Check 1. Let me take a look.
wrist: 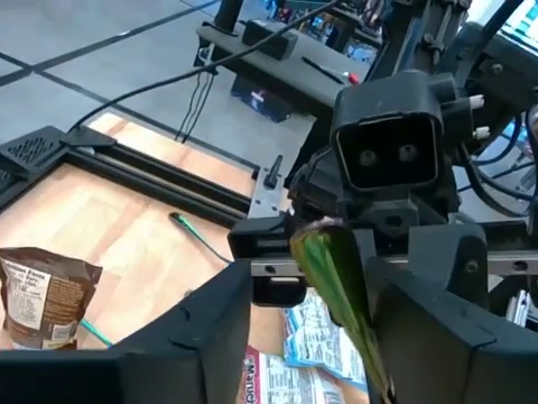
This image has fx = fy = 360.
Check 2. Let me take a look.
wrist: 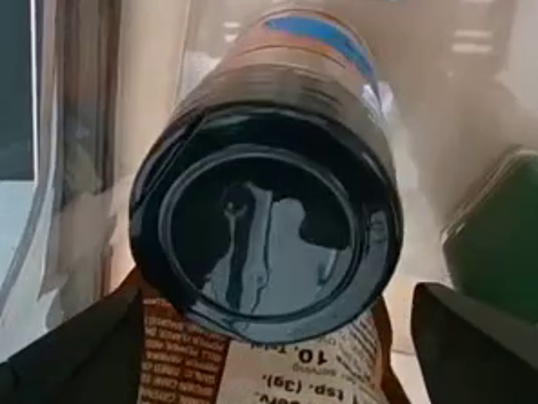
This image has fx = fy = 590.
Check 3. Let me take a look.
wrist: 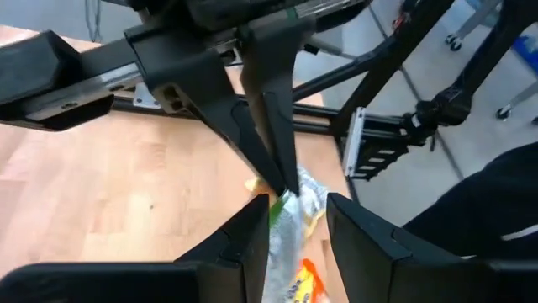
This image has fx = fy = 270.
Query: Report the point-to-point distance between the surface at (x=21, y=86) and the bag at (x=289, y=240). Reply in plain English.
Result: Approximately 11.8 centimetres.
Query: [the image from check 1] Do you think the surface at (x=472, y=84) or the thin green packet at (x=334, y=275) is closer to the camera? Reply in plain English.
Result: That's the thin green packet at (x=334, y=275).
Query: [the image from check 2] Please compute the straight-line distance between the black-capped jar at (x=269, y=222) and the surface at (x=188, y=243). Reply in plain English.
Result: I'd say 1.3 centimetres.
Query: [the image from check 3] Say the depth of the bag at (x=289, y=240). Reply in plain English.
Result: It's about 12.6 centimetres away.
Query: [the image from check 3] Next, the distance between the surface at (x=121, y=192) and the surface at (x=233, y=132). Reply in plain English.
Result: Roughly 38.9 centimetres in a straight line.
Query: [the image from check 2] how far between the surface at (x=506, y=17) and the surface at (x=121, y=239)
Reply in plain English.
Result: Around 14.4 centimetres.
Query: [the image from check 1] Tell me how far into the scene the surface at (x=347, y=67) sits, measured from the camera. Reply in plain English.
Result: About 108.5 centimetres.
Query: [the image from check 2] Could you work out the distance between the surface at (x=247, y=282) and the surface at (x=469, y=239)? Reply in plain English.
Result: 12.4 centimetres
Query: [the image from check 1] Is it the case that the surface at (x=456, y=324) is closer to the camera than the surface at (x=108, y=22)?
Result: Yep
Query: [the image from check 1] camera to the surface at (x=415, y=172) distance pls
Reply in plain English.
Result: The depth is 17.5 centimetres.
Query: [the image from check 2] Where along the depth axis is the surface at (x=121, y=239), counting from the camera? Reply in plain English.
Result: Depth: 21.4 centimetres.
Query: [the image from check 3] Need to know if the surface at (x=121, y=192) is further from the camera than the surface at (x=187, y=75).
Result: Yep
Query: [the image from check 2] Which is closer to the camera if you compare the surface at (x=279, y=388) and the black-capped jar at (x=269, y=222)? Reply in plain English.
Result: Pretty sure it's the black-capped jar at (x=269, y=222).
